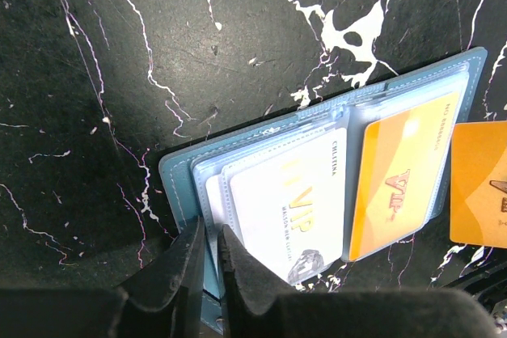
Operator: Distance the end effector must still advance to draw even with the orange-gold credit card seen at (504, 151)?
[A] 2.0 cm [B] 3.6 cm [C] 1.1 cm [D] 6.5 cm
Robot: B
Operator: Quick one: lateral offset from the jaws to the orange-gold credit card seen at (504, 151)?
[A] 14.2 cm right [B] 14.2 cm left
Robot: A
